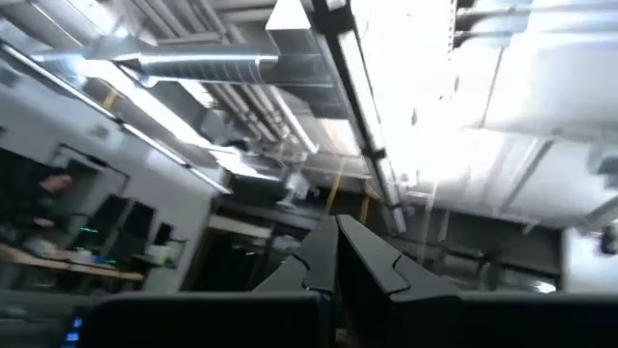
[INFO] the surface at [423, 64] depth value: 2.14 m
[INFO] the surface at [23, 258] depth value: 2.58 m
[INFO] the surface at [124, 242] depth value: 3.81 m
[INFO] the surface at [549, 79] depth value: 2.24 m
